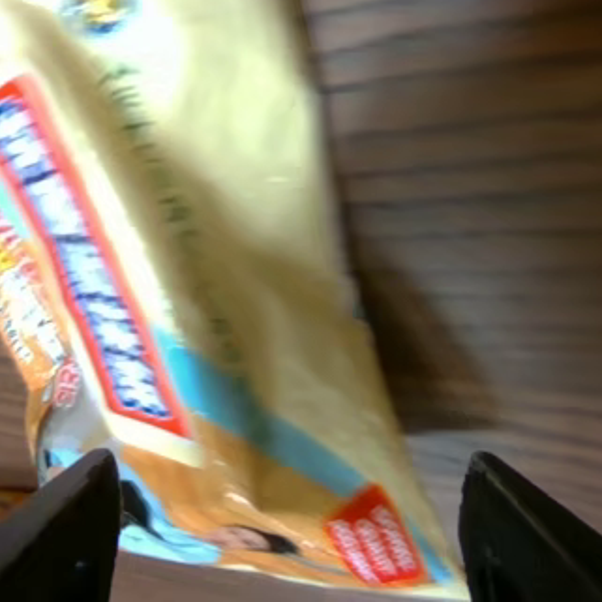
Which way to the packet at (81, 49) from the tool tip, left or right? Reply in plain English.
Easy: left.

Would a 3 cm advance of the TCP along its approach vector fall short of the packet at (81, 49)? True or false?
true

